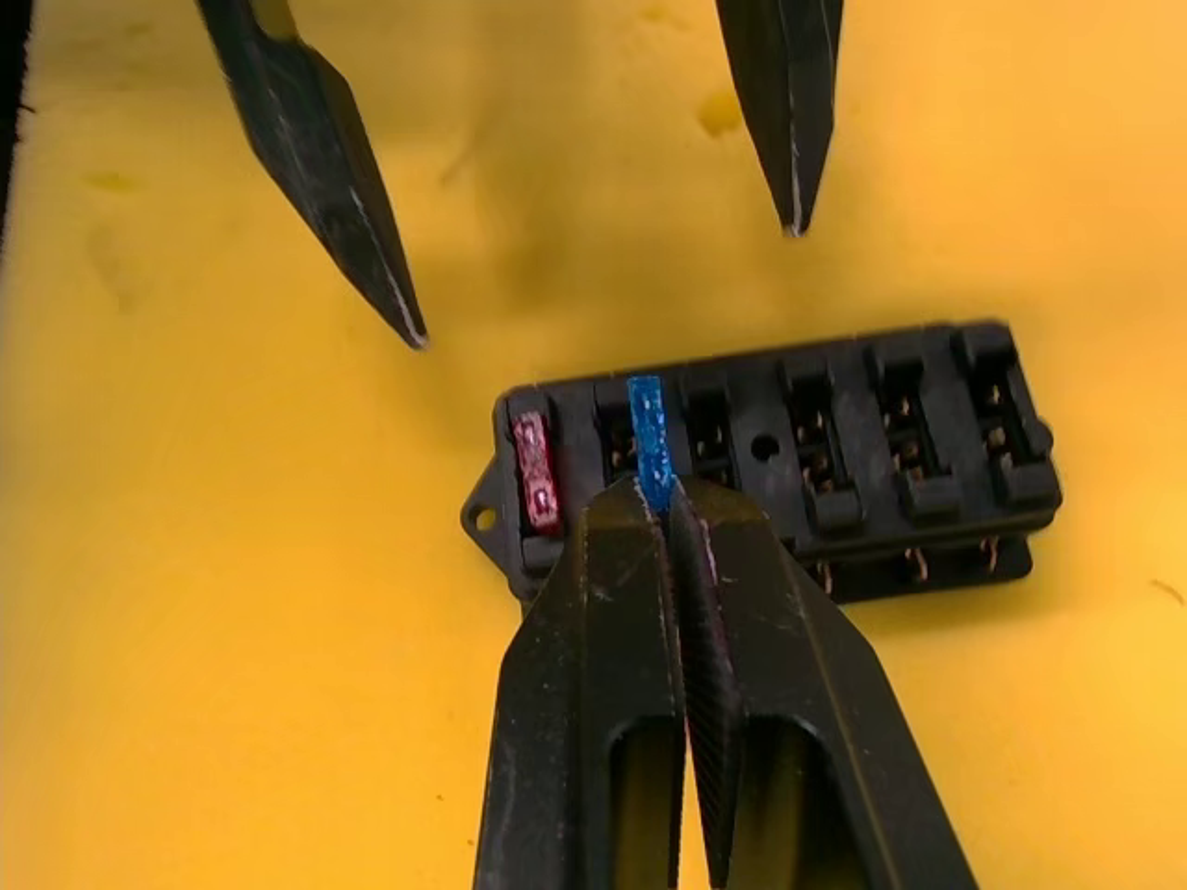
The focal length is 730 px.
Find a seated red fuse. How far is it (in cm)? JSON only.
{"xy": [535, 470], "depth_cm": 11.6}
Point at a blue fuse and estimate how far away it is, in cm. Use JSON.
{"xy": [648, 436], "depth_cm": 10.5}
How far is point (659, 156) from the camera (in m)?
0.17
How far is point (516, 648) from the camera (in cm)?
6.7
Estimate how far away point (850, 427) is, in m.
0.12
